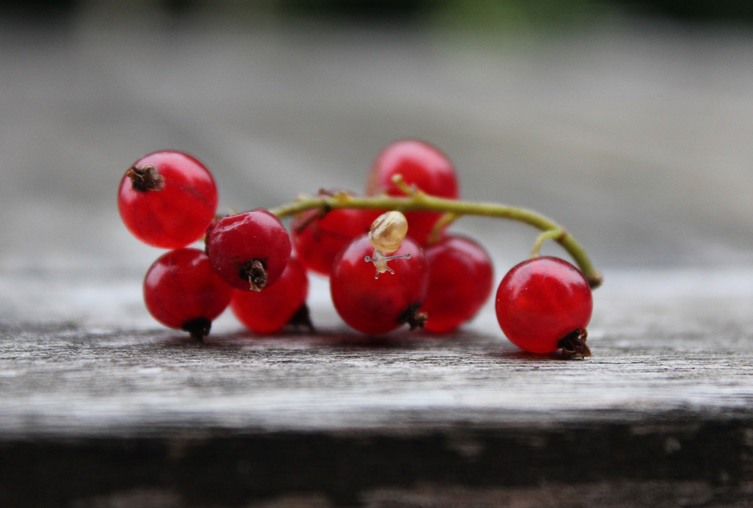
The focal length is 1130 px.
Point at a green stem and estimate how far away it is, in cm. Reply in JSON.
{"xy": [448, 208], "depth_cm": 11.6}
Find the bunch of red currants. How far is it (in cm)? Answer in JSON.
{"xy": [344, 252], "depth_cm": 11.0}
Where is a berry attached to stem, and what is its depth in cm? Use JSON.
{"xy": [379, 293], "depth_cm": 10.7}
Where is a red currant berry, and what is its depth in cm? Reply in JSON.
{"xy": [417, 174], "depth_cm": 12.2}
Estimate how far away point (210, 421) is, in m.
0.08
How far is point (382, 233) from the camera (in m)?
0.10
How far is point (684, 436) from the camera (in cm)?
8.7
